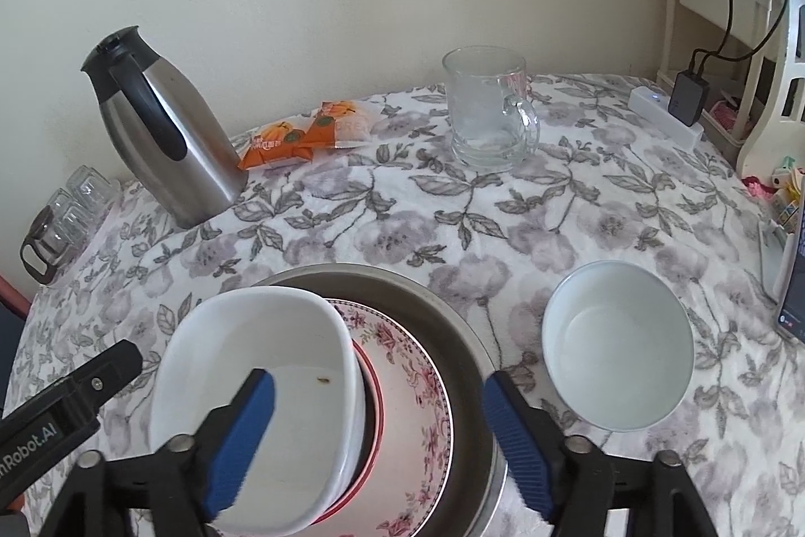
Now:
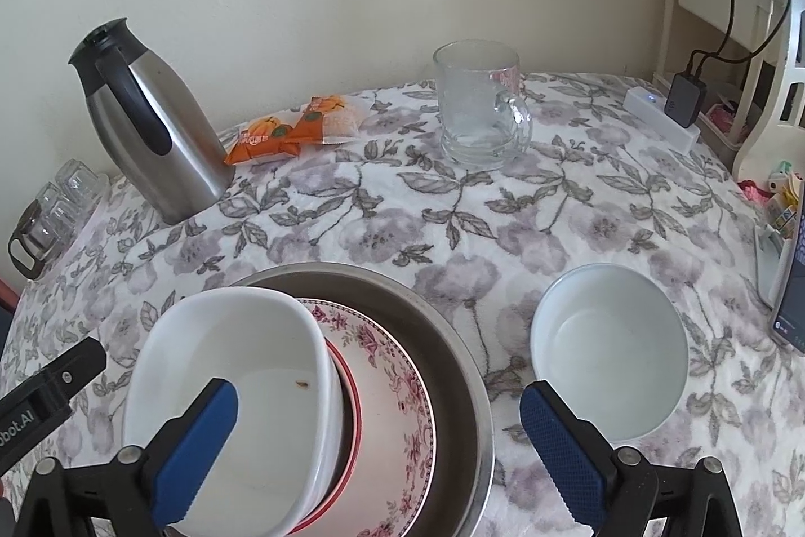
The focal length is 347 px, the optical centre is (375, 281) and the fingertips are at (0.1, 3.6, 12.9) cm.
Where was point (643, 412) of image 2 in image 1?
[651, 404]
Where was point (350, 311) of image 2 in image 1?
[368, 310]
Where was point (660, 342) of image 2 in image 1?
[668, 336]
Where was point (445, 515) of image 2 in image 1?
[462, 506]
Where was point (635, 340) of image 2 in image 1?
[642, 335]
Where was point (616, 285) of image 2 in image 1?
[623, 281]
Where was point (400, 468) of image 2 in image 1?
[418, 460]
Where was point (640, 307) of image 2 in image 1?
[648, 302]
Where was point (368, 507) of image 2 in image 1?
[387, 500]
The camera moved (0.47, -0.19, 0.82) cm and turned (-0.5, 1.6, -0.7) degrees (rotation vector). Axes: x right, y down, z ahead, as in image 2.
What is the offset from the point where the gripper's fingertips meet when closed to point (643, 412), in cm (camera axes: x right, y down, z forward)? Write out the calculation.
Match in image 1: (651, 404)
Lens distortion: large, but it has little effect on this depth
Without the rotation = (651, 404) rotated by (0.5, -1.6, 0.7) degrees = (633, 401)
Parallax in y = 401 - 412 = -11 px
Pixels from centre = 401 - 281 = 120 px
Depth = (focal length * move down - pixels from centre * move ahead) / parallax = (347 * (-0.19) - 120 * 0.82) / (-11) = (-65.93 - 98.4) / (-11) = -164.33 / (-11) = 14.9 cm
Right of the camera ≈ 15.9 cm
Down from the camera ≈ 7.8 cm
From the fingertips = (right, down, depth) - fingertips = (15.9, 7.8, 14.9) - (0.1, 3.6, 12.9) = (15.8, 4.2, 2.0) cm
Would the fingertips close on that exact spot? no
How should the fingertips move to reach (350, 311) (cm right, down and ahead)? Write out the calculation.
Match in image 1: (368, 310)
Lens distortion: small
Without the rotation = (368, 310) rotated by (0.5, -1.6, 0.7) degrees = (358, 307)
Parallax in x = 358 - 350 = 8 px, too small to triangulate
Depth ≈ 21.0 cm
Right of the camera = (x - centre x) * depth / focal length = (350 - 375) * 21.0 / 347 = -1.5 cm
Down from the camera = (y - centre y) * depth / focal length = (311 - 281) * 21.0 / 347 = 1.8 cm
From the fingertips = (right, down, depth) - fingertips = (-1.5, 1.8, 21.0) - (0.1, 3.6, 12.9) = (-1.6, -1.8, 8.1) cm
Would the fingertips close on that exact spot? no
